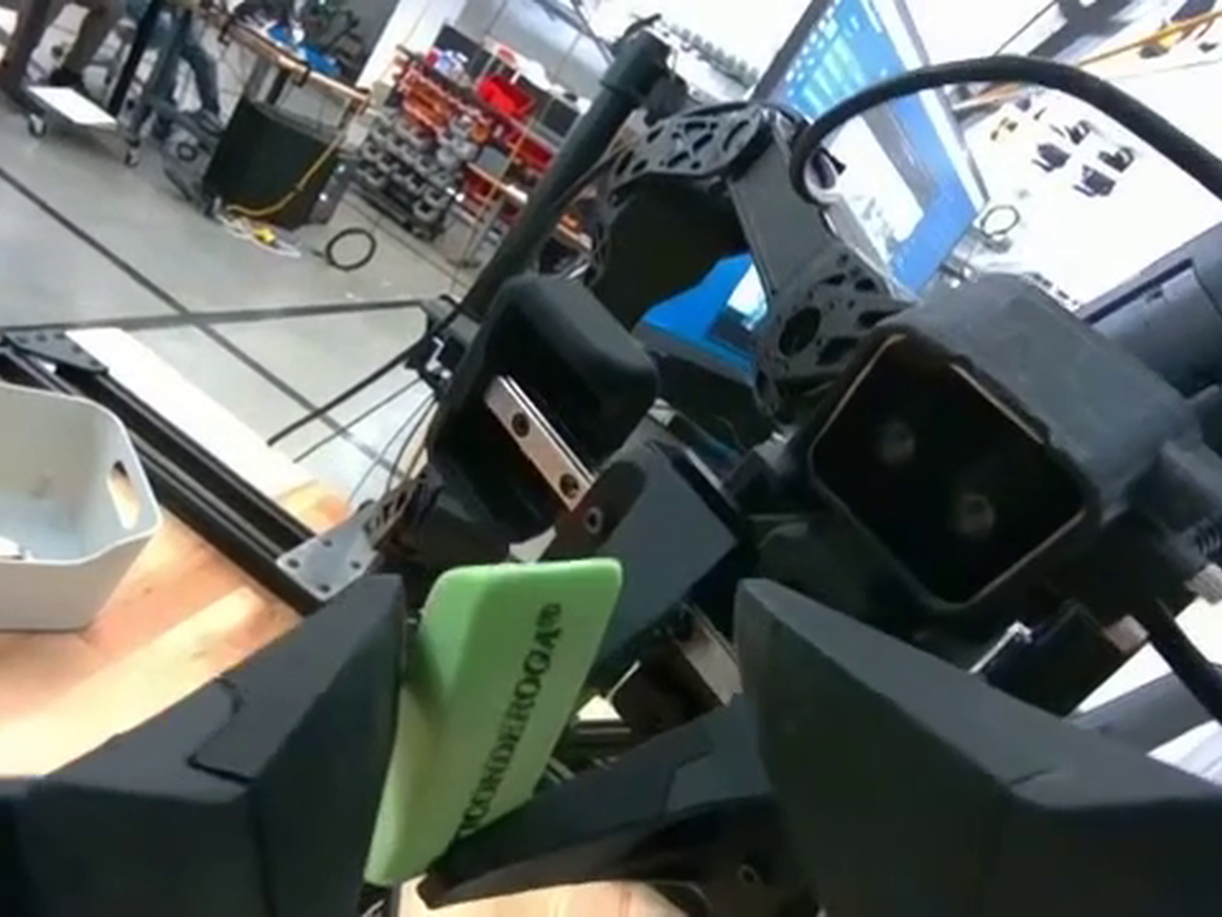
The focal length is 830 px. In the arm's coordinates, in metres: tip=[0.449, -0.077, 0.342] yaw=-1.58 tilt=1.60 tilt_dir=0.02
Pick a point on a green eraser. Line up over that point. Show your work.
Green eraser: pixel (515, 620)
Where the gripper would land: (572, 609)
Offset right in the image: about -0.008 m
Offset up in the image: about -0.008 m
Image right, in the arm's axes = (cos(yaw), sin(yaw)) = (cos(-1.58), sin(-1.58)) = (-0.009, -1.000)
Image up, in the arm's axes = (-sin(yaw), cos(yaw)) = (1.000, -0.009)
Move = offset right * image right + offset up * image up = -0.008 * (-0.009, -1.000) + (-0.008) * (1.000, -0.009) = (-0.008, 0.008) m
New position = tip + move = (0.449, -0.077) + (-0.008, 0.008) = (0.441, -0.069) m
Distance to move = sqrt((-0.008)^2 + 0.008^2) = 0.011 m
Lined up to begin with (within 0.02 m)? 0.011 < 0.02, so yes
